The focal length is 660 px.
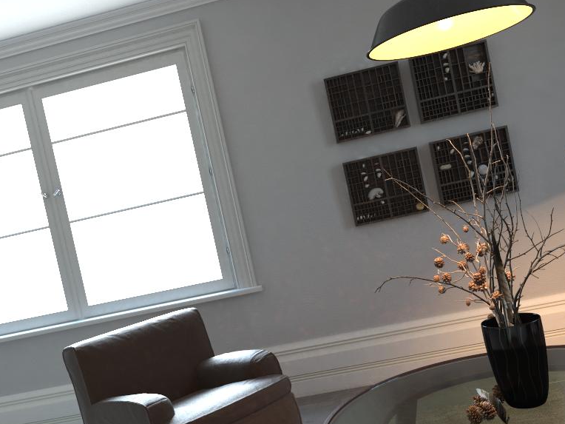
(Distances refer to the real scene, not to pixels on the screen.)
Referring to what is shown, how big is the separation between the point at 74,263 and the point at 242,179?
1.32 metres

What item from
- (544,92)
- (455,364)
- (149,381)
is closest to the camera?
(455,364)

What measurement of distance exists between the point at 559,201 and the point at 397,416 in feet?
8.17

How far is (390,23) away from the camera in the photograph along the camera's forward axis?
1957 millimetres

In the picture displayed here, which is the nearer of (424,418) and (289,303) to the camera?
(424,418)

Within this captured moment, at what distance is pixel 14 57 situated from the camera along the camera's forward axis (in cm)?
443

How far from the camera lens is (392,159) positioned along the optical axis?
4220 mm

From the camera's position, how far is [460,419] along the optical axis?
207 centimetres

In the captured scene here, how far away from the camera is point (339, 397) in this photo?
4.12 m

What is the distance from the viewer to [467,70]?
4.13 metres

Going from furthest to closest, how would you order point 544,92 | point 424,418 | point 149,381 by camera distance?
point 544,92 → point 149,381 → point 424,418

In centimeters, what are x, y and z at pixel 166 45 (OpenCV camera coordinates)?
(-76, -110, 433)

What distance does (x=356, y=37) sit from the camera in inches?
167

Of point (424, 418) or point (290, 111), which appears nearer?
point (424, 418)

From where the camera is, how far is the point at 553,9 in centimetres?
414

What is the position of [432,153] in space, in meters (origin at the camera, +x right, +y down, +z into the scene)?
(0.93, -0.36, 4.15)

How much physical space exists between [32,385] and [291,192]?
2.27m

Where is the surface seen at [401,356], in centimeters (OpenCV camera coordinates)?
(76, 93, 423)

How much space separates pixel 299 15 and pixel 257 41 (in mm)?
315

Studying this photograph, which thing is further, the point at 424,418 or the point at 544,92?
the point at 544,92

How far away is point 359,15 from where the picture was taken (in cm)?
424

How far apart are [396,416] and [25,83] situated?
345 cm

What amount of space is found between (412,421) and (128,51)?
317cm
